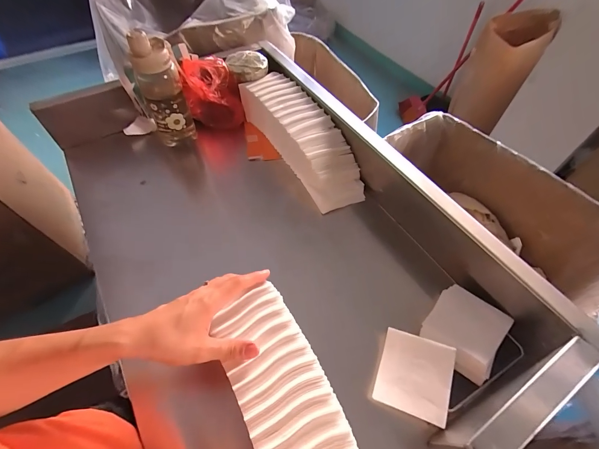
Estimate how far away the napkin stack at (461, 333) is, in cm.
42.7
